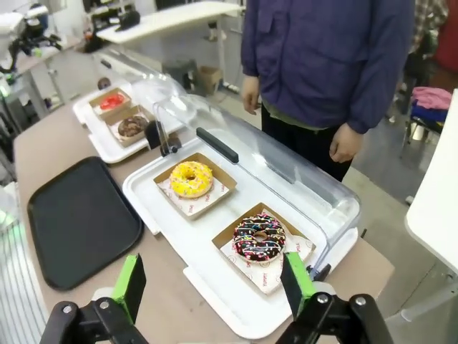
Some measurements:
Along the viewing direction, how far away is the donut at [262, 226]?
As far as I can tell, the donut at [262, 226] is 45.7cm from the camera.
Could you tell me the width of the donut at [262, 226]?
Measured across, the donut at [262, 226] comes to 9.3cm.
